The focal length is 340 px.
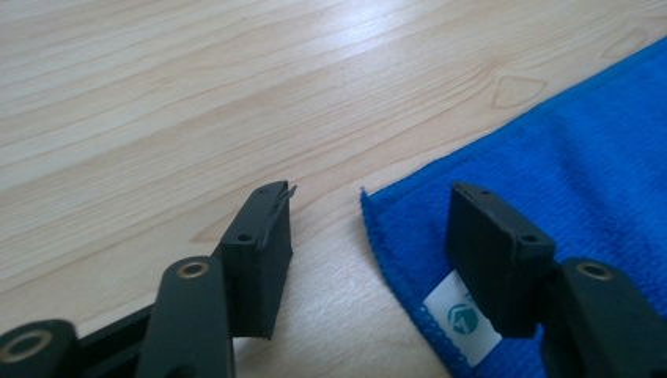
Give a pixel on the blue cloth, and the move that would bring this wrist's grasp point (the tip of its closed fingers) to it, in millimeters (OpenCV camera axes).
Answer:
[567,169], offset (78, -15, 14)

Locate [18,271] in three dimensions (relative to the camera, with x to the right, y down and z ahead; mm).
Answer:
(-95, 25, 101)

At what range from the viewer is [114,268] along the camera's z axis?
0.103 metres

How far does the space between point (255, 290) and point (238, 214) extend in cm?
1.8

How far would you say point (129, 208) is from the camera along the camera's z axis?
0.113 metres

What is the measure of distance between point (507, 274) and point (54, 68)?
0.589 feet

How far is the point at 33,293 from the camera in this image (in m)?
0.099

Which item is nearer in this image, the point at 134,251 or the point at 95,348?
the point at 95,348

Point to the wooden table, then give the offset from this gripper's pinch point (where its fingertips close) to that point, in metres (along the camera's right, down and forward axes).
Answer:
(195,101), offset (-0.065, -0.042, 0.022)

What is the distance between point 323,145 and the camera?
0.128 metres

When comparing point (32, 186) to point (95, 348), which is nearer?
point (95, 348)

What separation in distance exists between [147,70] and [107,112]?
0.98 inches

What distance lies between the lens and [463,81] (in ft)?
0.485

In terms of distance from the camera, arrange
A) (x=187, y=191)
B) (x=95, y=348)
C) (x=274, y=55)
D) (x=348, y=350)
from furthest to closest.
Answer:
(x=274, y=55), (x=187, y=191), (x=348, y=350), (x=95, y=348)

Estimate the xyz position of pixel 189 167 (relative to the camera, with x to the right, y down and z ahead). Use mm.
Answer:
(-51, -8, 121)

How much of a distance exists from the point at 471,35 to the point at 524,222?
12.3 cm

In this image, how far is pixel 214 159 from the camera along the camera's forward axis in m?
0.123

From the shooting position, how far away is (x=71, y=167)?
4.67 inches

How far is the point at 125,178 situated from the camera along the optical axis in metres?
0.118
